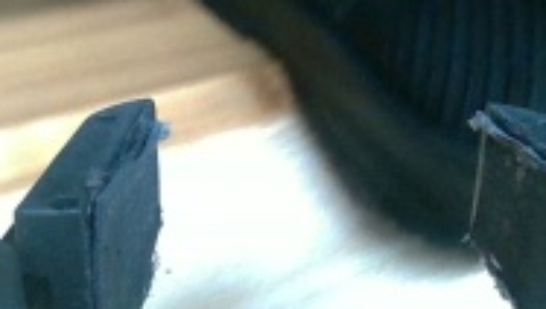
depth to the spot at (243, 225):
21 cm.
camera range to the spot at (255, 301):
20 cm.
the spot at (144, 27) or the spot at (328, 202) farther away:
The spot at (144, 27).
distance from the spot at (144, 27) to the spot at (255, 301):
12 cm.
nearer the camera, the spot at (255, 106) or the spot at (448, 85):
The spot at (448, 85).
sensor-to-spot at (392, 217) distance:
22 cm.
